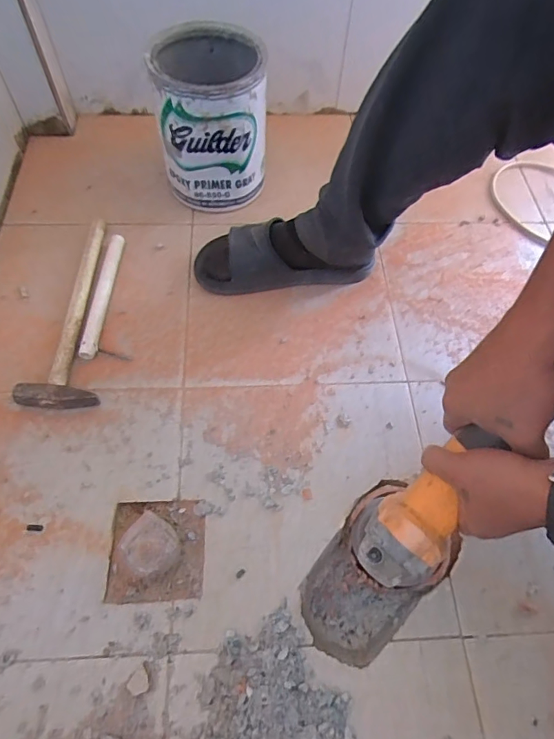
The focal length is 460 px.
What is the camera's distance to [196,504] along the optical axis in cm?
53.8

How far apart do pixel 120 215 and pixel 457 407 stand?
0.635 m

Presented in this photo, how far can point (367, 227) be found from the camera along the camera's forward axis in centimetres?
58.8

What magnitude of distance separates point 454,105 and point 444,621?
1.686ft

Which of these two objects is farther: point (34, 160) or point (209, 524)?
point (34, 160)

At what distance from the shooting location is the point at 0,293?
0.693 meters

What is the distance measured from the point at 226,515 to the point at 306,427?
0.485 ft

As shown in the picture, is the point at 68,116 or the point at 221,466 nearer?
the point at 221,466

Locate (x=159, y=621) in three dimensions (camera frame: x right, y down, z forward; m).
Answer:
(-0.122, 0.261, 0.477)

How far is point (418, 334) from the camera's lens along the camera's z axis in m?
0.669

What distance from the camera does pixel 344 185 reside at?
542 mm

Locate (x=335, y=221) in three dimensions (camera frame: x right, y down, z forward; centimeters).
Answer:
(7.3, -18.3, 56.8)

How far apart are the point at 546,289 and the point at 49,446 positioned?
0.554 metres

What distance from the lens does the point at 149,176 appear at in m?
0.840

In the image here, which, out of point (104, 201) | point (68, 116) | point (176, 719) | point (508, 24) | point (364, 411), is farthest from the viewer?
point (68, 116)

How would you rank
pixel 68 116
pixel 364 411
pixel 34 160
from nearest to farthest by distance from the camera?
1. pixel 364 411
2. pixel 34 160
3. pixel 68 116

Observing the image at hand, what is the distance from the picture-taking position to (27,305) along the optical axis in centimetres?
68.3

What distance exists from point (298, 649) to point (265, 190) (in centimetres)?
68.5

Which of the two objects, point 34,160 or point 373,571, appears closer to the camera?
point 373,571

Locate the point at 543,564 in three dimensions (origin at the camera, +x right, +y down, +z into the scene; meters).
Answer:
(0.303, 0.222, 0.522)

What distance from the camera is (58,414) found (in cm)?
58.7

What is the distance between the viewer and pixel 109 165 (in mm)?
857

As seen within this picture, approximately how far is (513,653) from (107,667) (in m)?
0.412
